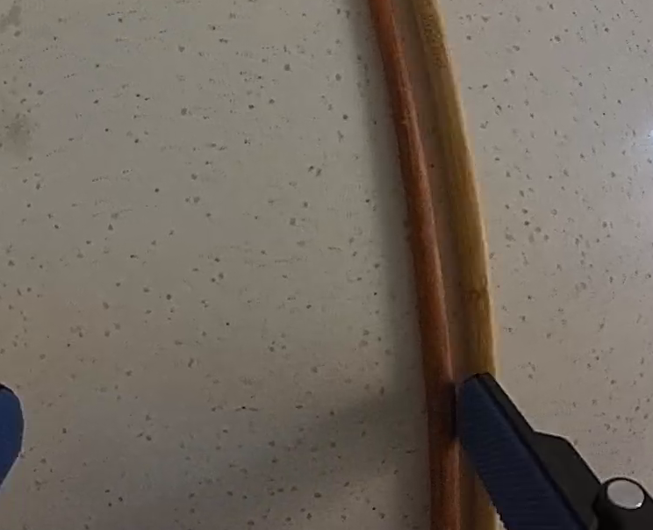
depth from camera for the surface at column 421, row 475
4.9 inches
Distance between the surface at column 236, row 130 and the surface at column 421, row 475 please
3.7 inches
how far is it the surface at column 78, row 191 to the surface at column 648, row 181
6.0 inches
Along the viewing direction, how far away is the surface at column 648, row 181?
5.2 inches
